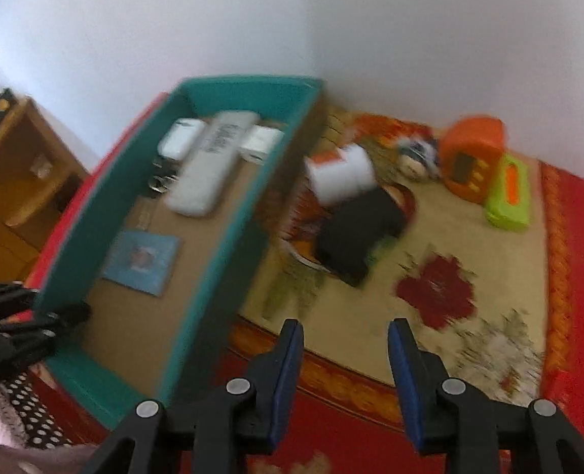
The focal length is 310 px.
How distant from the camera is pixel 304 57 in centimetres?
28.5

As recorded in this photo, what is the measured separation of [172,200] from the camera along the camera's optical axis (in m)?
0.262

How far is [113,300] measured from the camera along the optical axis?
0.811ft

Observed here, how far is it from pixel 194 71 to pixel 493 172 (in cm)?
36.9

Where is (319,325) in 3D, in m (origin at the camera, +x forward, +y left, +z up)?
(0.216, -0.018, -0.063)

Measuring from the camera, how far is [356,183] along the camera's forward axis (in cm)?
23.3

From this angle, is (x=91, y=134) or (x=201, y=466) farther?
(x=91, y=134)

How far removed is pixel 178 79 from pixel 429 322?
428 mm

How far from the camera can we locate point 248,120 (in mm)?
297

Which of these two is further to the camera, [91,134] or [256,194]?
[91,134]

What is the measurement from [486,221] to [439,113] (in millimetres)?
121

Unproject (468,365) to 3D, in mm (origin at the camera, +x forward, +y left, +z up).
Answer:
(175, -118, -90)

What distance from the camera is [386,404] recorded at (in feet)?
0.580

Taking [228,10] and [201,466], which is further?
[228,10]

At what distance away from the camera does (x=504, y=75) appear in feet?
0.636

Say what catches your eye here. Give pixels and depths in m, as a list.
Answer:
- small figurine [416, 153]: 0.231 m
- box [216, 292]: 0.193 m
- orange clock toy [472, 158]: 0.199 m
- green case [510, 194]: 0.213 m

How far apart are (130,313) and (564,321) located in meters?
0.356

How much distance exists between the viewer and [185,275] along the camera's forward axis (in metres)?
0.240
